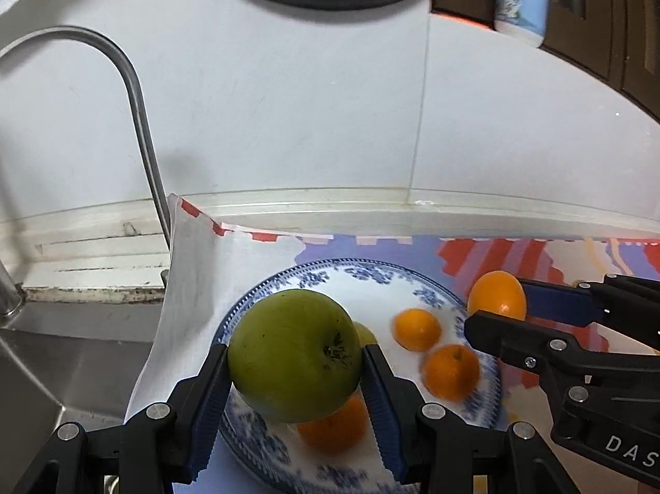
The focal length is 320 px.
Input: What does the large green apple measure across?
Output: 4.6 centimetres.
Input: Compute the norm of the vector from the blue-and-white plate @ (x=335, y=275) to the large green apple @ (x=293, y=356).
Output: 20.0 centimetres.
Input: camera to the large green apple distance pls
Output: 9.4 centimetres.
